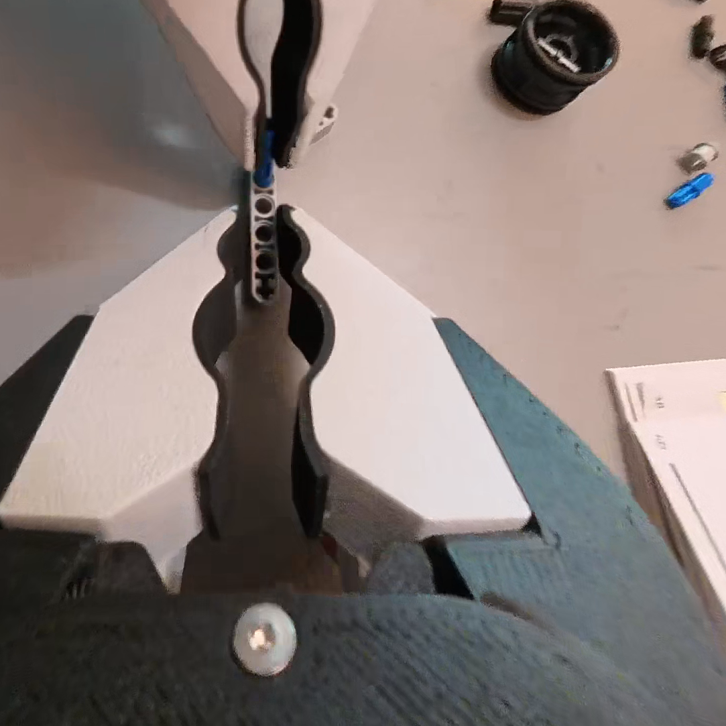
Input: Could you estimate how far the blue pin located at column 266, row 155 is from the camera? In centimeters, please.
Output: 13.2
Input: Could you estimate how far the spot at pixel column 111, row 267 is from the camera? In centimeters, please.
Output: 13.4
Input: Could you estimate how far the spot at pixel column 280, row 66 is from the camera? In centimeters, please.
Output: 11.3
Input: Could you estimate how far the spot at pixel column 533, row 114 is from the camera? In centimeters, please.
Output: 18.3
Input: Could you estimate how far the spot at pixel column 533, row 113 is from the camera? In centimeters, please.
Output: 18.2
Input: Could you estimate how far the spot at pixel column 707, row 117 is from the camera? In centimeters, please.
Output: 20.4
